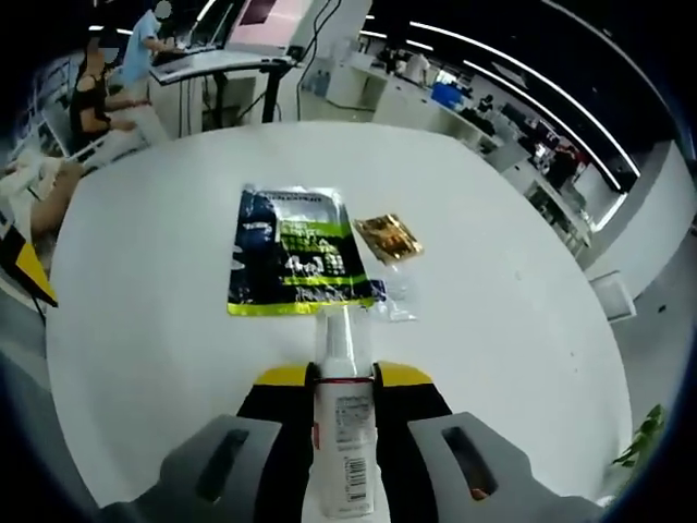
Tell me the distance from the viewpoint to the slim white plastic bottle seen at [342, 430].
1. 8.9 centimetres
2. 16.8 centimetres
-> 1.
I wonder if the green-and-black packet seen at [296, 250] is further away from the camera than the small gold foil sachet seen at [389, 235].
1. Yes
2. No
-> 2.
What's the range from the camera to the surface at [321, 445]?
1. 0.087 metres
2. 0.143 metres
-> 1.
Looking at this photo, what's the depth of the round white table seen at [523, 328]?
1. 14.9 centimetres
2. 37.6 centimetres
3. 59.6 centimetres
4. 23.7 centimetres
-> 4.
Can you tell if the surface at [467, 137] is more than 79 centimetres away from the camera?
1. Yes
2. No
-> 1.
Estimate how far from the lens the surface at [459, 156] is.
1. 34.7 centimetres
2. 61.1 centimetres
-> 2.
